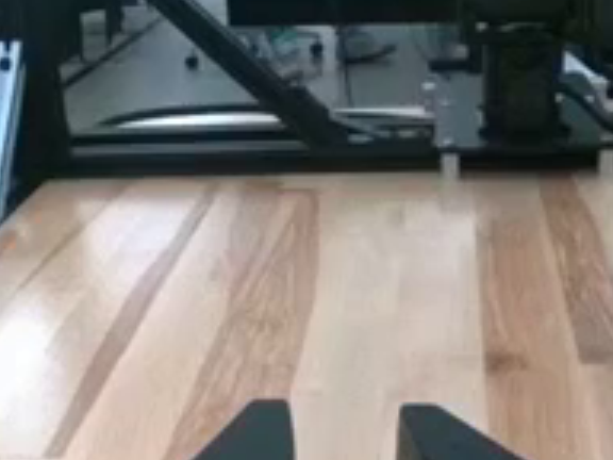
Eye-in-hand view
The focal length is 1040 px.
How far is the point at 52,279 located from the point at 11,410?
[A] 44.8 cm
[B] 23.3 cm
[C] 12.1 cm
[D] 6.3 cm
C
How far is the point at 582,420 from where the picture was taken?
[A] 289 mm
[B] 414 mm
B
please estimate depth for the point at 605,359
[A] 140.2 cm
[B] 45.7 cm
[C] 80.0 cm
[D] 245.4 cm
B
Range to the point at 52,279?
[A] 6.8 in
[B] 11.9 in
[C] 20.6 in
C
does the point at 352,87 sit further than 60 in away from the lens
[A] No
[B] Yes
A
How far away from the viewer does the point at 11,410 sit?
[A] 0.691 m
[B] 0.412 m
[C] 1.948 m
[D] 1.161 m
B
